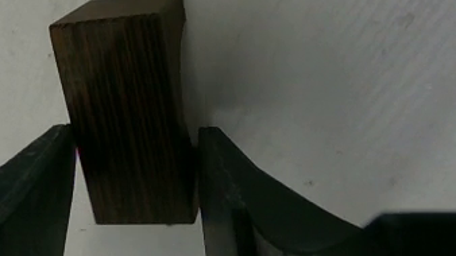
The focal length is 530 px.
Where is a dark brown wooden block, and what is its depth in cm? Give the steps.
Location: (122, 100)
Edge pixels: (69, 116), (182, 107)
Size in the image = √((182 - 69)² + (116 - 107)²) = 113 px
Real size ≈ 3.1 cm
Distance from the camera = focal length · real size / size in the image = 530 · 3.1 / 113 = 14.5 cm
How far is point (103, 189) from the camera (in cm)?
14.7
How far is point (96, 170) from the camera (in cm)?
14.5
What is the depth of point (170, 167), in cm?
13.9
